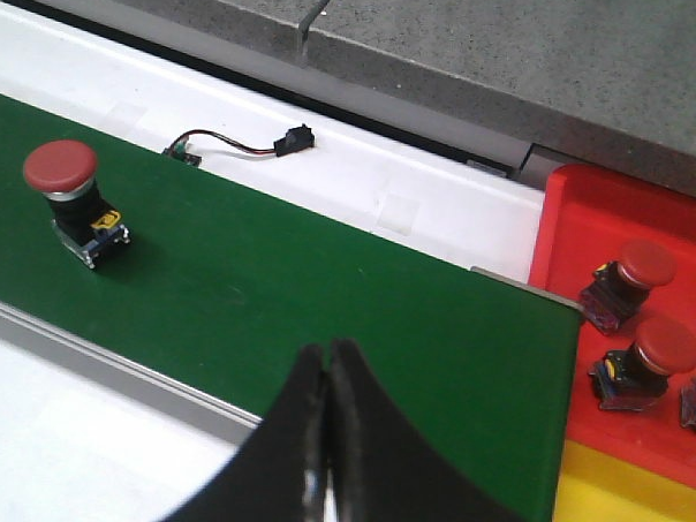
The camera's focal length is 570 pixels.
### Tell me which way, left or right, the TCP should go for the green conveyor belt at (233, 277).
left

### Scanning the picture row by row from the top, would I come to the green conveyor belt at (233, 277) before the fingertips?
yes

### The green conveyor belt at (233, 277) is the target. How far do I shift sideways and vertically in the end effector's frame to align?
63 millimeters left; 85 millimeters down

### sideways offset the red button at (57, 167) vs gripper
144 millimeters left

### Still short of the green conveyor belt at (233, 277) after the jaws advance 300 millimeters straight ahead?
no

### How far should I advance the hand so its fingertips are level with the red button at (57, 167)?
~193 millimeters

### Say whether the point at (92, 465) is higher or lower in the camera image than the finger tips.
lower

